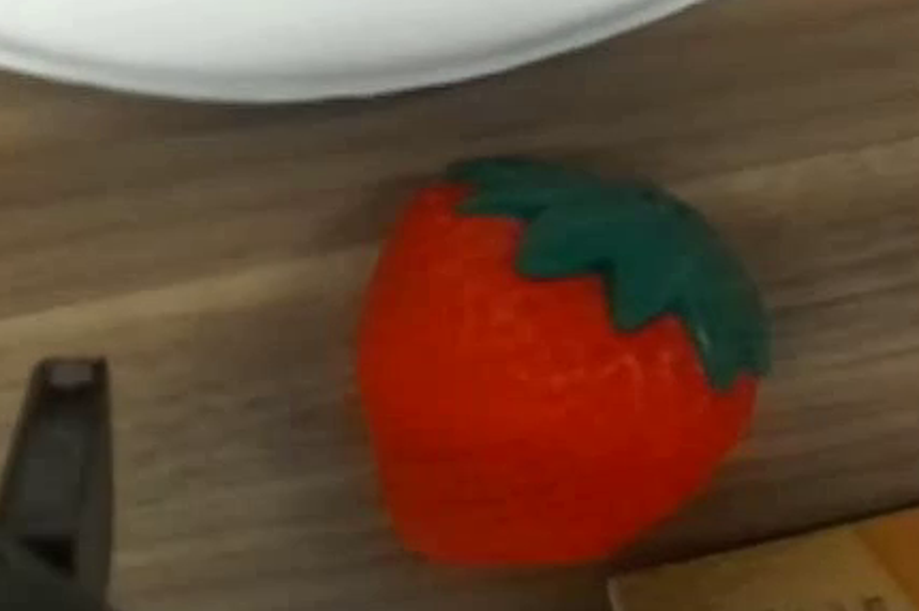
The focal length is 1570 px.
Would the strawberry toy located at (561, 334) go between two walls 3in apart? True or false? true
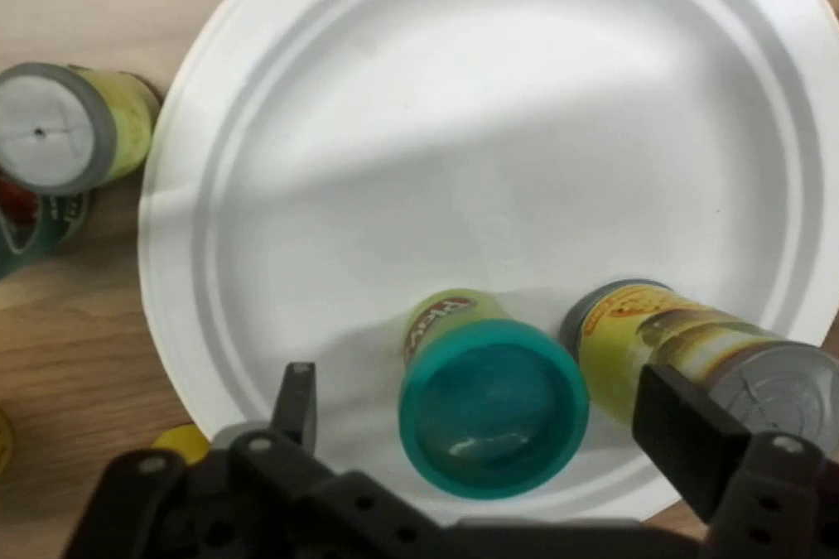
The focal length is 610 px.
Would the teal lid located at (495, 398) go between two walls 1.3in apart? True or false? false
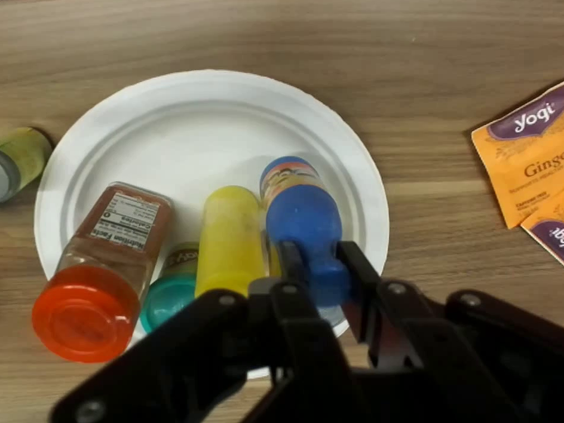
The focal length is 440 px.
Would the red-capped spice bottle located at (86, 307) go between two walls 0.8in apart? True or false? false
